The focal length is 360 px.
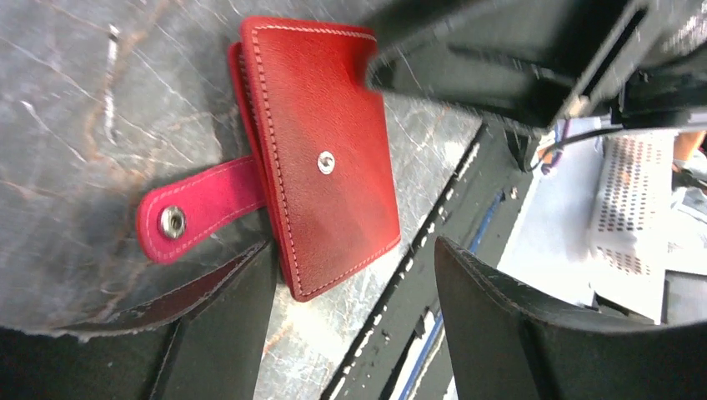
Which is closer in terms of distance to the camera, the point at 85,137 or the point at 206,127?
the point at 85,137

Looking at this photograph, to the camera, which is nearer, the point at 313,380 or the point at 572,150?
the point at 313,380

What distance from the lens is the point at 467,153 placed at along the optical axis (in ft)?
0.938

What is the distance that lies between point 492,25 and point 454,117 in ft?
0.445

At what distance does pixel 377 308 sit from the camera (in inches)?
8.37

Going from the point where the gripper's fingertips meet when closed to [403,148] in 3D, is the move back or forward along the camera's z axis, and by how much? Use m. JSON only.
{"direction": "forward", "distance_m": 0.070}

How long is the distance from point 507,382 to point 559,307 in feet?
0.065

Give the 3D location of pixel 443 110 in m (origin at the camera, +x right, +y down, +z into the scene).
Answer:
(0.058, -0.063, 0.251)

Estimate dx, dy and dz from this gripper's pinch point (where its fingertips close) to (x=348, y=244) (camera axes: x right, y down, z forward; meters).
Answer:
(-0.003, 0.000, 0.008)

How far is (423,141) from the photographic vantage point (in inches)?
9.30

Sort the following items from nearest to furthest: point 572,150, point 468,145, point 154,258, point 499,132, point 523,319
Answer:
point 523,319, point 154,258, point 468,145, point 499,132, point 572,150

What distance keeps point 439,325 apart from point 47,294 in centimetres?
22.7

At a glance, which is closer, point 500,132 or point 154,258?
point 154,258

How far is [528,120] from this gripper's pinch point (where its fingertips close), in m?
0.090

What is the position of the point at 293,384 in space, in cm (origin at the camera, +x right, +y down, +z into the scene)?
(-3.1, 8.5, 16.7)

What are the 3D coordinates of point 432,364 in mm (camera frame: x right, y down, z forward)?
(52, 116, 256)

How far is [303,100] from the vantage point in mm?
132

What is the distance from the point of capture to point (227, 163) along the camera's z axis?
128mm

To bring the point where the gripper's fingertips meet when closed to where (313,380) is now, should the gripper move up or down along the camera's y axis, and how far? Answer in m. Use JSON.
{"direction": "down", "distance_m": 0.070}

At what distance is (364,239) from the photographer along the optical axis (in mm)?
165

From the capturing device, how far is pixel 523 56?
140mm

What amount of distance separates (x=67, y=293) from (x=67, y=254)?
1.1cm

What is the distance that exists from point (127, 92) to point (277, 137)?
0.155 feet

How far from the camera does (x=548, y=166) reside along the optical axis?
42.6 cm

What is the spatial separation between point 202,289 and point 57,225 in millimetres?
48

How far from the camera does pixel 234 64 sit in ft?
0.422

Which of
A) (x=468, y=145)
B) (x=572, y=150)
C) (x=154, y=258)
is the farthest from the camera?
(x=572, y=150)
